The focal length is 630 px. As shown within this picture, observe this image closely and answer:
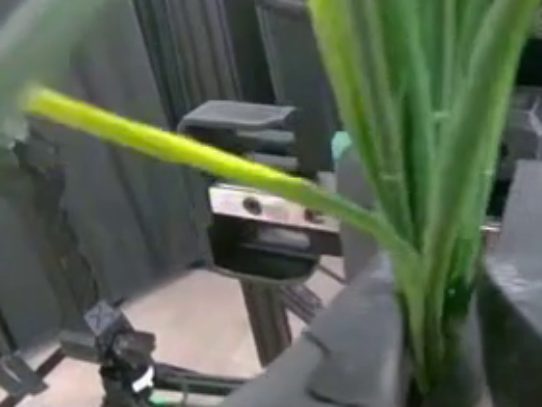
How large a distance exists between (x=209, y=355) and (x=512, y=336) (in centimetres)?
255.3

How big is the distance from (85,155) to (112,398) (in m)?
1.944

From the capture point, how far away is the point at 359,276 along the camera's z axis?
0.094 m

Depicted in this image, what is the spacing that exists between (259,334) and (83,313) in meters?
0.236

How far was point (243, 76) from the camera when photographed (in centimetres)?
324.2

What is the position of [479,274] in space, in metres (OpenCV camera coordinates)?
(0.035, 0.012, 0.100)

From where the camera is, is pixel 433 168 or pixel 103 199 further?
pixel 103 199

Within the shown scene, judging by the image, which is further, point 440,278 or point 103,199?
point 103,199

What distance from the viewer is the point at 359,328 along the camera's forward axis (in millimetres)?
76

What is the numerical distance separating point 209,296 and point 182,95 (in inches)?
37.36

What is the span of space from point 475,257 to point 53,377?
2.802m

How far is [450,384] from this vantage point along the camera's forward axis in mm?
106

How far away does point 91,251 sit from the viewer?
9.395 ft

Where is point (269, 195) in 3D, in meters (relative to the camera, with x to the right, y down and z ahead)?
(0.000, -0.002, 0.192)

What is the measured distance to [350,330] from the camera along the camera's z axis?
75mm

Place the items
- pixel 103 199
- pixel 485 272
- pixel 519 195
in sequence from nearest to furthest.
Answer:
pixel 485 272
pixel 519 195
pixel 103 199

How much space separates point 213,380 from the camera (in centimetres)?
94.1

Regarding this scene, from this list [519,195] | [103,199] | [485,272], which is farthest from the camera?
[103,199]

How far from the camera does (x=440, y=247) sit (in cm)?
10.5

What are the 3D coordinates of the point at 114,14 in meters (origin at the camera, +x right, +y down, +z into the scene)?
(-0.636, -0.792, 2.733)

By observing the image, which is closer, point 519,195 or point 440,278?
point 440,278

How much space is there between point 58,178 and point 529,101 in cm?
71.1

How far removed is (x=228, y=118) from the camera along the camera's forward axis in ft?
0.635
